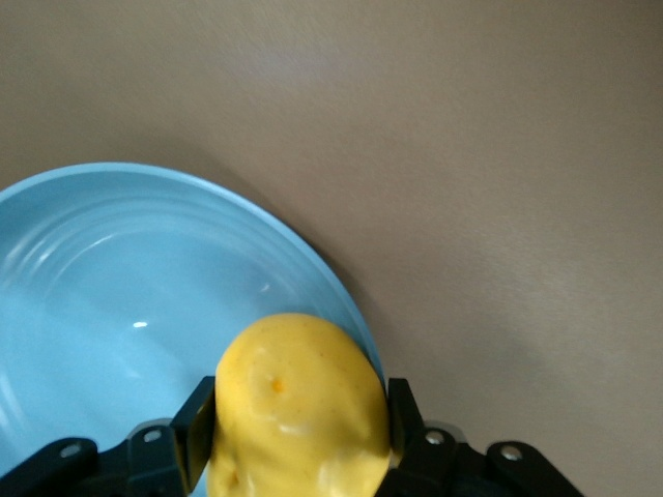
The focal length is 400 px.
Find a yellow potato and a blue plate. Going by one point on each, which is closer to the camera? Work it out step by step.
Yellow potato: pixel (303, 430), depth ≈ 12.2 cm
Blue plate: pixel (137, 266), depth ≈ 17.4 cm
Comparison: 12.2 < 17.4
Closer to the camera: yellow potato
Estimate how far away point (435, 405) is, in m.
0.20
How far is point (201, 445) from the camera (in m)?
0.13
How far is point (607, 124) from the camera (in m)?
0.17
